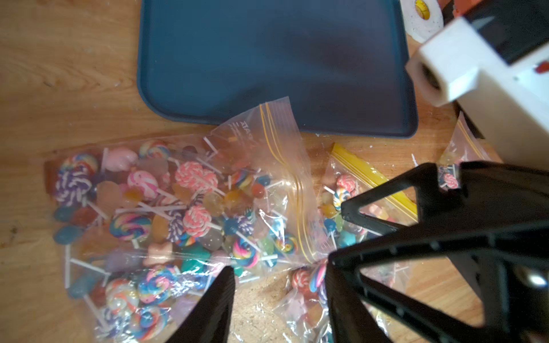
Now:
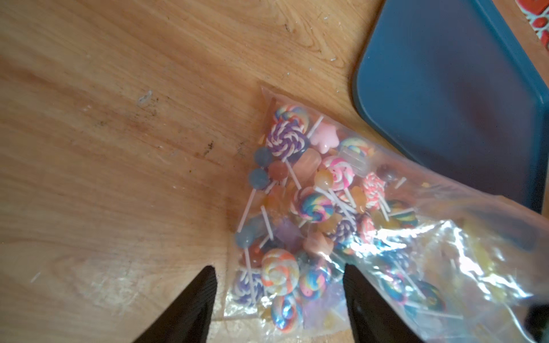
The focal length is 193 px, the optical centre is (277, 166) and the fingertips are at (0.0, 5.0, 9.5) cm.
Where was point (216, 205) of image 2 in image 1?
[47, 274]
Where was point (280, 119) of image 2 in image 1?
[62, 174]
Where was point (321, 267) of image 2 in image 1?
[157, 273]
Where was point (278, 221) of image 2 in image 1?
[105, 257]
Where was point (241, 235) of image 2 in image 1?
[74, 288]
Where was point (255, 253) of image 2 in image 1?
[100, 293]
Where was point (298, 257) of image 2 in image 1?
[135, 276]
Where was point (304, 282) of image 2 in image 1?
[140, 295]
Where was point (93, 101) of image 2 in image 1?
out of view
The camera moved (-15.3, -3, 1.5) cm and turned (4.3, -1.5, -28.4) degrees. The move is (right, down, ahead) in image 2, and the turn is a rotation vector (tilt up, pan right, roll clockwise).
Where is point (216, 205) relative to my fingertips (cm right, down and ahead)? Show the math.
Same point in image 1: (47, 274)
Lens distortion: small
Corrected for the turn = (47, 274) rotated by (-4.3, 1.5, 28.4) degrees = (28, 167)
Shift in x = 28 - 216 = -188 px
Pixels from centre = 28 - 277 = -249 px
Depth = (focal length * move right - pixels from centre * move ahead) / shift = (193 * (-15.3) - (-249) * 1.5) / (-188) = (-2952.9 - (-373.5)) / (-188) = -2579.4 / (-188) = 13.7 cm
Right of the camera ~ -4.4 cm
Down from the camera ~ 2.6 cm
Offset = (right, down, depth) - fingertips = (-4.4, 2.6, 13.7) - (0.0, 5.0, 9.5) = (-4.4, -2.4, 4.2) cm
Between the fingers? no
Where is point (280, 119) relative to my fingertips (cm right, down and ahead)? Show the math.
Same point in image 1: (62, 174)
Lens distortion: small
Corrected for the turn = (62, 174) rotated by (-4.3, 1.5, 28.4) degrees = (93, 89)
Shift in x = 93 - 280 = -187 px
Pixels from centre = 93 - 277 = -184 px
Depth = (focal length * move right - pixels from centre * move ahead) / shift = (193 * (-15.3) - (-184) * 1.5) / (-187) = (-2952.9 - (-276)) / (-187) = -2676.9 / (-187) = 14.3 cm
Right of the camera ~ 0.2 cm
Down from the camera ~ -3.2 cm
Offset = (right, down, depth) - fingertips = (0.2, -3.2, 14.3) - (0.0, 5.0, 9.5) = (0.2, -8.2, 4.8) cm
Between the fingers? no
